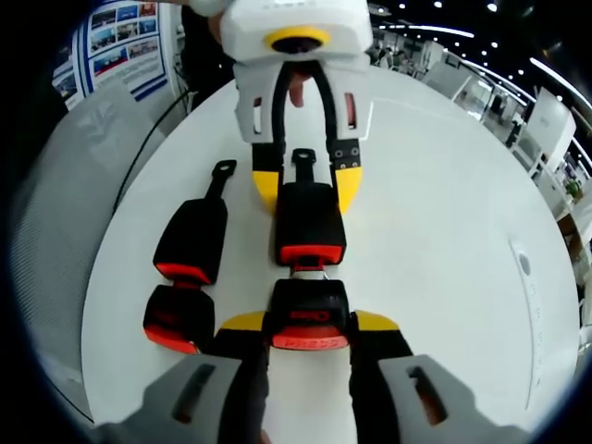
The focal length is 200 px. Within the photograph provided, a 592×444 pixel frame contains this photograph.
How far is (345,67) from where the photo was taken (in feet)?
0.302

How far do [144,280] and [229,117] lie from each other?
12.32 inches

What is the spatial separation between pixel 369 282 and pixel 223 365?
123mm

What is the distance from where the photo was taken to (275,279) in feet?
0.476

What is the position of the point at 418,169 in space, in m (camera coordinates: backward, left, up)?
(-0.238, -0.168, 0.082)

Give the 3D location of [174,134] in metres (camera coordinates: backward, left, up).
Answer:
(-0.287, 0.245, 0.177)

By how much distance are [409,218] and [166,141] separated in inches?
15.86

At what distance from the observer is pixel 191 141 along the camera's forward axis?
264 mm

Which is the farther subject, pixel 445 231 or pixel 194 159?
pixel 194 159

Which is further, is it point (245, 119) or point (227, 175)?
point (227, 175)

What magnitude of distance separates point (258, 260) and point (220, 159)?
15.6 cm

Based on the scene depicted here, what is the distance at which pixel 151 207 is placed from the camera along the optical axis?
0.600 ft

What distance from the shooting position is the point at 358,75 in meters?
0.097

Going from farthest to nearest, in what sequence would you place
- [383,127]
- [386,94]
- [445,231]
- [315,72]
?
[386,94], [383,127], [445,231], [315,72]

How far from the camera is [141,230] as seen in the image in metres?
0.164

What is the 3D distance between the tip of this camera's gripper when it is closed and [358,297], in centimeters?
4.2

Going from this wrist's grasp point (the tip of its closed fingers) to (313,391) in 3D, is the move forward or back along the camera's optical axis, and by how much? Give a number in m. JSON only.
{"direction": "back", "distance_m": 0.028}

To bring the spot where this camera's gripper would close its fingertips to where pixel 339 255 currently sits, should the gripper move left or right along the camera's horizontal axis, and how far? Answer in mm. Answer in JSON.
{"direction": "right", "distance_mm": 24}

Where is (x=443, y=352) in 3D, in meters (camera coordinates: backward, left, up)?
(-0.106, -0.119, -0.106)

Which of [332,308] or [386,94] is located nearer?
[332,308]

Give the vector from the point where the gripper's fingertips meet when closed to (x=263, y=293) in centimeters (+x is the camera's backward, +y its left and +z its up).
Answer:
(-1.3, 3.3, 1.2)

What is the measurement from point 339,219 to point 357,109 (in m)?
0.083

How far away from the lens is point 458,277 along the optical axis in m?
0.145

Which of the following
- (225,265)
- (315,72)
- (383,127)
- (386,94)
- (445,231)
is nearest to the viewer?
(315,72)

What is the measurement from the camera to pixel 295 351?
0.114 meters

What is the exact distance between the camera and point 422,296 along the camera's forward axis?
5.40 inches

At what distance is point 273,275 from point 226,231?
0.199ft
